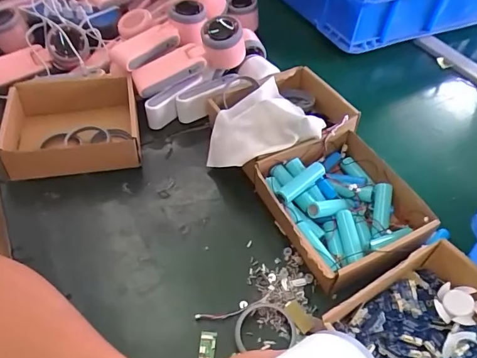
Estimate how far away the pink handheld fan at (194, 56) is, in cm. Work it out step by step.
Opposite edges: (132, 75), (243, 36)
True size ≈ 16.8 cm
Apparent size = sqrt((243 - 132)^2 + (75 - 36)^2) = 118 px
Focal length ≈ 400 px
Depth = focal length * true size / apparent size = 400 * 16.8 / 118 = 56.9 cm
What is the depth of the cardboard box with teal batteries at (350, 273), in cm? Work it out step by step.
Opposite edges: (295, 146), (385, 270)
True size ≈ 17.7 cm
Apparent size = sqrt((385 - 295)^2 + (270 - 146)^2) = 153 px
Depth = focal length * true size / apparent size = 400 * 17.7 / 153 = 46.3 cm
